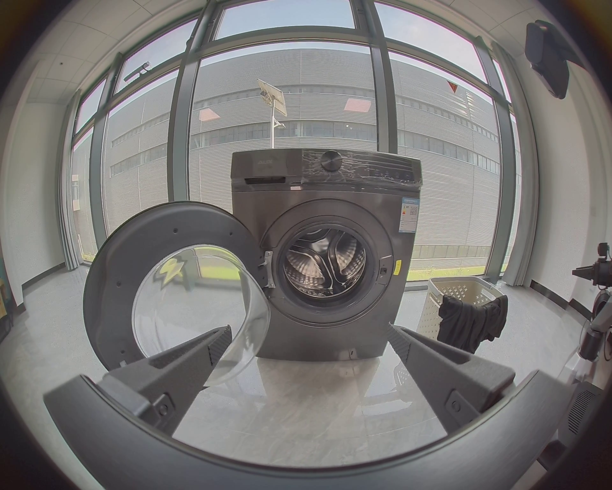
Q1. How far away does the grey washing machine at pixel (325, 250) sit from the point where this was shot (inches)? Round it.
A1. 21

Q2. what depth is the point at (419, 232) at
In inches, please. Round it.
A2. 45

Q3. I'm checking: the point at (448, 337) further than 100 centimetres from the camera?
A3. No

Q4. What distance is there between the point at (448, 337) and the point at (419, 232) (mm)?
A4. 911

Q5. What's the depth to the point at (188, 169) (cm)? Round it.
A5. 105

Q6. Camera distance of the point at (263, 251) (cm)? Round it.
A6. 51

